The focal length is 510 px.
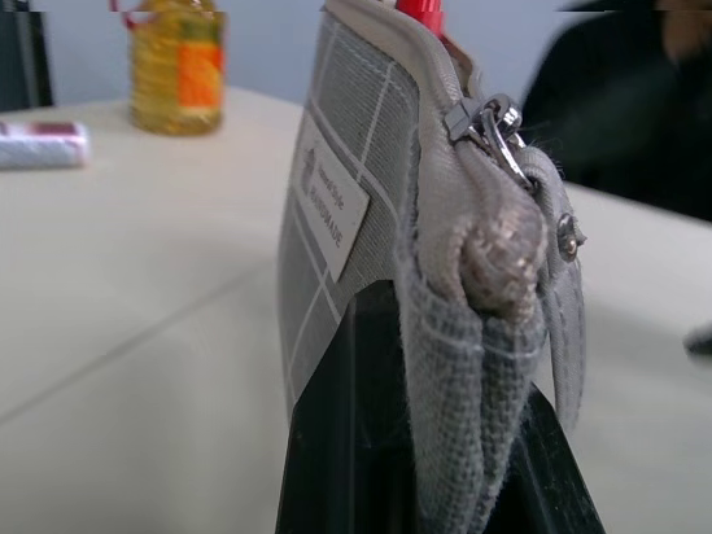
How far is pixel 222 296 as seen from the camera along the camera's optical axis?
31.2 cm

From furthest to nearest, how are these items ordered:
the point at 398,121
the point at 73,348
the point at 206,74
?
the point at 206,74 > the point at 73,348 > the point at 398,121

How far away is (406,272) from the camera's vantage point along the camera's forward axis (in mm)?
63

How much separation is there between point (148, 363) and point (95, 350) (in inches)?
1.13

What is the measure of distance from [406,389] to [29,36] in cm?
96.4

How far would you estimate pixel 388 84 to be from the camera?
0.111m

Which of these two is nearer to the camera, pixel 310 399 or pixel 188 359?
pixel 310 399

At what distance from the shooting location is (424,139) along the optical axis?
8.1 centimetres

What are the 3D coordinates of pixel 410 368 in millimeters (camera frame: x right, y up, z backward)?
(6, -12, -60)

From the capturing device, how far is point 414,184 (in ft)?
0.263

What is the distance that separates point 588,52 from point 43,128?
812 millimetres

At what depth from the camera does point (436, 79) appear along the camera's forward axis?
0.088 metres

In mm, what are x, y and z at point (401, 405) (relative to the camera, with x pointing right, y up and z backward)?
(6, -17, -64)

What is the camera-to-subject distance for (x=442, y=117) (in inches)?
3.22

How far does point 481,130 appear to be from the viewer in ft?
0.254

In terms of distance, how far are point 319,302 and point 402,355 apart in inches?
2.69

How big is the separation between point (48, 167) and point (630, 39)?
33.00 inches

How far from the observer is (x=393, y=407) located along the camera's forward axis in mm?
63

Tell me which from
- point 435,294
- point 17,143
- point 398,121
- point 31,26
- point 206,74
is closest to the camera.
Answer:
point 435,294

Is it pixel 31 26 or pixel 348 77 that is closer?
pixel 348 77

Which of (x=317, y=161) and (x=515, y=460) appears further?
(x=317, y=161)

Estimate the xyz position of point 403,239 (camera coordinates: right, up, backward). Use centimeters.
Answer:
(0.6, 0.4, -6.6)

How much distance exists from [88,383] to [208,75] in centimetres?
41.7
